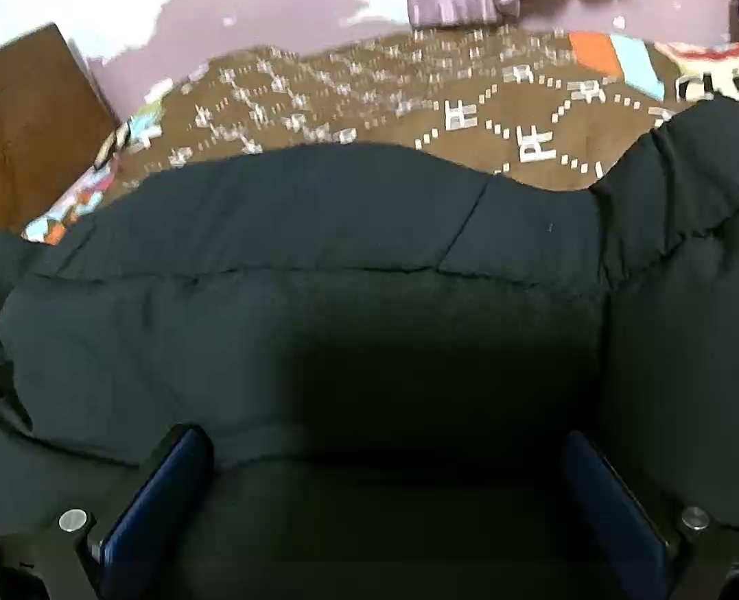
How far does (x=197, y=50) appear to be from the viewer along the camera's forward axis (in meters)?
0.909

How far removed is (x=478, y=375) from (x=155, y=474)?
3.33 inches

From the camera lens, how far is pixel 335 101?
0.571m

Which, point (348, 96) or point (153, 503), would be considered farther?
point (348, 96)

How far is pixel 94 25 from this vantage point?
0.853m

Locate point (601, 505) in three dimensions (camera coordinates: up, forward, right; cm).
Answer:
(-4.7, 7.7, 5.2)

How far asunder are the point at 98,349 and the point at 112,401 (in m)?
0.018

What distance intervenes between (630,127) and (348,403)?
260 mm

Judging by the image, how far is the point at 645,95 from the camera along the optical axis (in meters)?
0.246

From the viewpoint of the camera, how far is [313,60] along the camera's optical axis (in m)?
0.708

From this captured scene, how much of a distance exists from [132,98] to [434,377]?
4.465 feet

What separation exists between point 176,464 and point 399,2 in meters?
0.958

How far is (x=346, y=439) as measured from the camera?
107mm

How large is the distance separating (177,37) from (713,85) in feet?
3.956

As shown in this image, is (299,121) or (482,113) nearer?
(482,113)

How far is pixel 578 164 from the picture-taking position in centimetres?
23.8

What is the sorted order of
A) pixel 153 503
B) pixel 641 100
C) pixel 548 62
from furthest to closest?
1. pixel 548 62
2. pixel 641 100
3. pixel 153 503

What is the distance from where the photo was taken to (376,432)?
0.107 meters

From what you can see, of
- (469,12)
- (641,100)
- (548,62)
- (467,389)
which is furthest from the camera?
(469,12)

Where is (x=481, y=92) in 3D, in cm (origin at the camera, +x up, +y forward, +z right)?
(17.5, 31.5, 9.3)

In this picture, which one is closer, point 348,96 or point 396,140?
point 396,140

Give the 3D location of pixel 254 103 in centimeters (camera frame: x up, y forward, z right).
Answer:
(30.2, 58.0, -17.8)

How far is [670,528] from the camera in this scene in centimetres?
5.4
